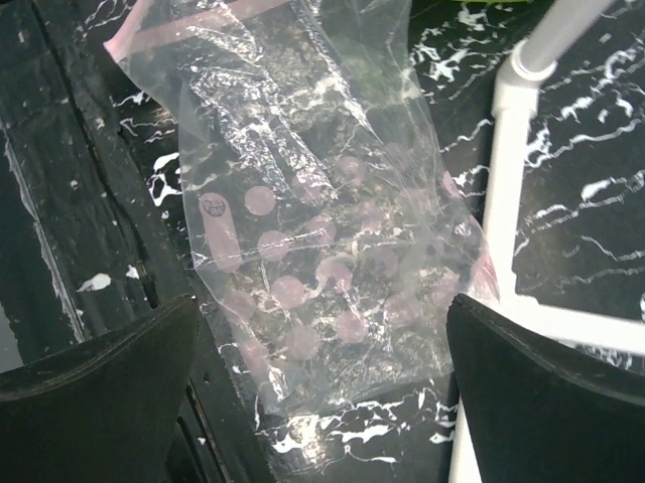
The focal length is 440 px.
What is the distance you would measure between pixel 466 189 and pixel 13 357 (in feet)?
1.34

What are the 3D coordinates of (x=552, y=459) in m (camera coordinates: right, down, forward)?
(0.042, 0.040, 0.078)

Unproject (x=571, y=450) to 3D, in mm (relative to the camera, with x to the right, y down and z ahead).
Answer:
(42, 35, 72)

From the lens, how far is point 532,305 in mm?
328

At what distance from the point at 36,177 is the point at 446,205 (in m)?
0.36

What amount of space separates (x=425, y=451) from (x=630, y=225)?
249 millimetres

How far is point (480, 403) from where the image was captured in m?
0.12

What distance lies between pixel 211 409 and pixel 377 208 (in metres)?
0.22

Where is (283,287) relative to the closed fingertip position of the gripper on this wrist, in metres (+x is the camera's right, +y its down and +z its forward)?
(-0.032, 0.017, 0.213)

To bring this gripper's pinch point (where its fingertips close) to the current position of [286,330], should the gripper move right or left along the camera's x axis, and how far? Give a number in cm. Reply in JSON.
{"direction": "left", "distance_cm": 2.9}

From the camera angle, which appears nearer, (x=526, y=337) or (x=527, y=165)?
(x=526, y=337)

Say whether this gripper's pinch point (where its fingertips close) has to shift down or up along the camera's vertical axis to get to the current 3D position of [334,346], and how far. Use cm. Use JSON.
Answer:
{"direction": "down", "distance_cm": 6.4}

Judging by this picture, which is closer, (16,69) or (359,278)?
(359,278)

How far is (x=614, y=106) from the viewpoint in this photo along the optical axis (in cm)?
36.5

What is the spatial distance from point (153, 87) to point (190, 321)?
0.768 feet

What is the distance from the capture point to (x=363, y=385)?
1.146ft

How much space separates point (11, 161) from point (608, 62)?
0.53 metres

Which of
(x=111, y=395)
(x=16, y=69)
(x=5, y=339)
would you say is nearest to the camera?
(x=111, y=395)

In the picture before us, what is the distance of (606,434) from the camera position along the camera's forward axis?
2.50 inches

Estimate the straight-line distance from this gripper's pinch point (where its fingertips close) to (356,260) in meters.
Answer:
0.22

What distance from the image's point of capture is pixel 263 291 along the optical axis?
362 mm

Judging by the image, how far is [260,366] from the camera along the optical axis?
1.169ft

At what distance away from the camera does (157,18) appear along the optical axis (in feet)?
0.97

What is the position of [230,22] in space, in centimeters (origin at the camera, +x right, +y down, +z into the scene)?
(-6.1, -14.7, 29.3)

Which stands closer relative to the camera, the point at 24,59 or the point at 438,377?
the point at 438,377

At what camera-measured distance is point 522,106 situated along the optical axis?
13.34 inches

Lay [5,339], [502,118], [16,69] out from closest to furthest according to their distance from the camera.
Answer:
1. [502,118]
2. [5,339]
3. [16,69]
